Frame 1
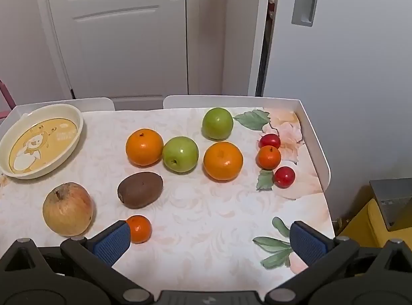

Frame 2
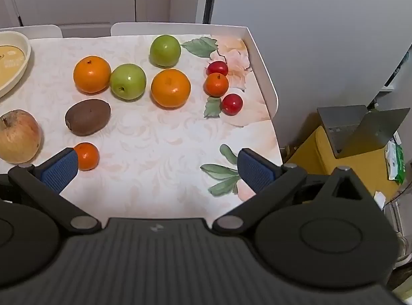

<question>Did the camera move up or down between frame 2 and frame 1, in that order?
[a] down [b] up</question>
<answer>b</answer>
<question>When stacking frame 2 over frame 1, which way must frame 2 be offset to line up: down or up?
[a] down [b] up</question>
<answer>a</answer>
